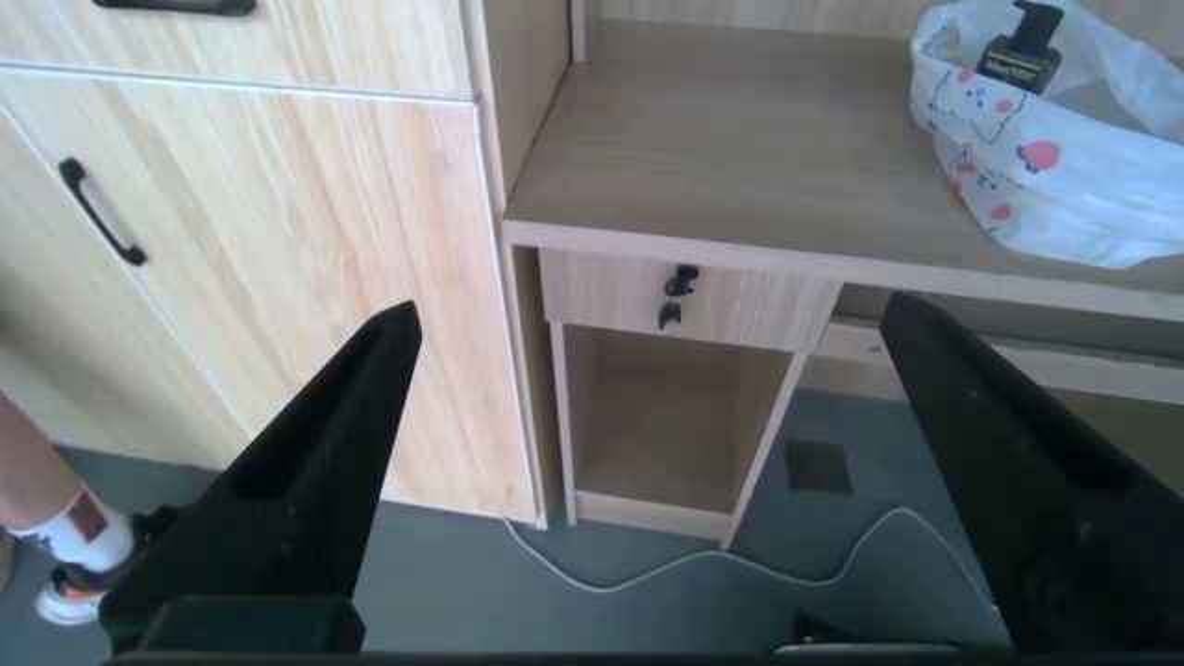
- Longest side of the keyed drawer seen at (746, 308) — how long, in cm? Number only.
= 28.6
